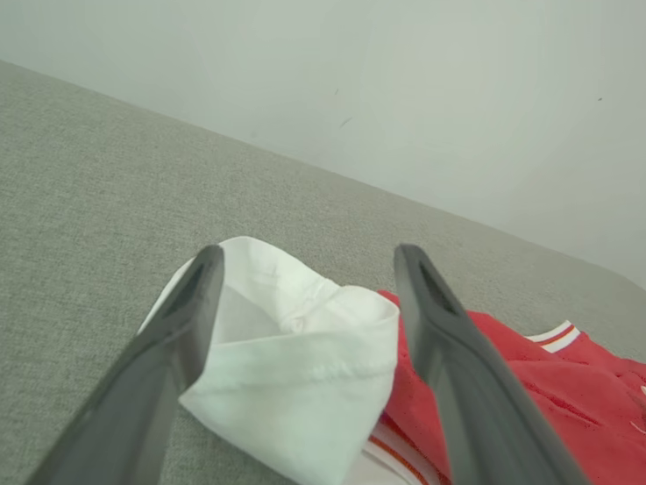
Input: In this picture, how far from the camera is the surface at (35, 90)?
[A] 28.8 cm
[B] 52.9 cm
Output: A
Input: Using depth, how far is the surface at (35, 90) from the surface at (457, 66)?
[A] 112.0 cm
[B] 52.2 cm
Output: B
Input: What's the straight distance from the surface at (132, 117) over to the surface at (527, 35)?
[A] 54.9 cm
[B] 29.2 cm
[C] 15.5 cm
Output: A
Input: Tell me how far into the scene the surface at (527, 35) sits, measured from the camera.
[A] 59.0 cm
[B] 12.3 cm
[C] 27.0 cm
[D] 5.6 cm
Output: A
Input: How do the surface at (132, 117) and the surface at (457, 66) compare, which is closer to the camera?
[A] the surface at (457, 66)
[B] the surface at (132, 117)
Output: B
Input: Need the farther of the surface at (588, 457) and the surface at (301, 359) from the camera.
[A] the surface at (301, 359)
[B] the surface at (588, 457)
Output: B
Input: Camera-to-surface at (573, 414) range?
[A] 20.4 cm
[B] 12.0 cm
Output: A
